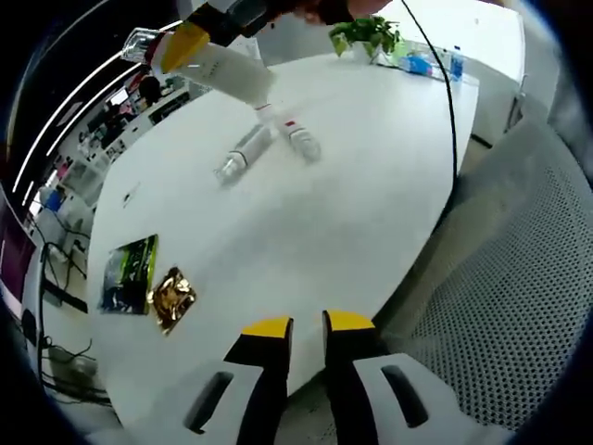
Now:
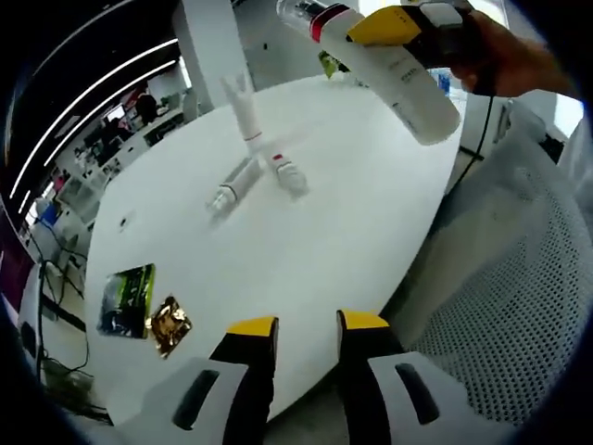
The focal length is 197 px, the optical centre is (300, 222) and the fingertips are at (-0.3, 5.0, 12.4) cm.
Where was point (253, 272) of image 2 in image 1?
[264, 239]
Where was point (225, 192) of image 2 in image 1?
[235, 158]
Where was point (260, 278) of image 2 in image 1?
[271, 247]
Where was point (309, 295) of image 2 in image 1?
[322, 267]
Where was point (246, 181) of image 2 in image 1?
[257, 148]
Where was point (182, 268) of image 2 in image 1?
[188, 237]
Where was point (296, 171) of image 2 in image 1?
[310, 138]
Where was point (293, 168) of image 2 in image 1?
[306, 134]
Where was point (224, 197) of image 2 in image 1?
[234, 162]
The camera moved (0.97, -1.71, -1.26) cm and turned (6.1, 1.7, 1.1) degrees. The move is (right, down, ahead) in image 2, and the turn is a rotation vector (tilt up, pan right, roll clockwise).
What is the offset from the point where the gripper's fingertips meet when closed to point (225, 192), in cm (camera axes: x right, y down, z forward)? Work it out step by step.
Match in image 1: (235, 158)
Lens distortion: too large to triangulate
Depth by eye ≈ 27.3 cm
Right of the camera ≈ -11.0 cm
Down from the camera ≈ -4.5 cm
From the fingertips = (right, down, depth) − fingertips = (-11.0, -4.5, 27.3) − (-0.3, 5.0, 12.4) = (-10.7, -9.5, 14.9) cm
Would the fingertips close on that exact spot? no
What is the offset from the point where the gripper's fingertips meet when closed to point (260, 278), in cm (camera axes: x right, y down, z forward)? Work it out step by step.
Match in image 1: (271, 247)
Lens distortion: too large to triangulate
Depth by eye ≈ 20.2 cm
Right of the camera ≈ -4.2 cm
Down from the camera ≈ 6.0 cm
From the fingertips = (right, down, depth) − fingertips = (-4.2, 6.0, 20.2) − (-0.3, 5.0, 12.4) = (-3.9, 1.0, 7.8) cm
Would the fingertips close on that exact spot? no
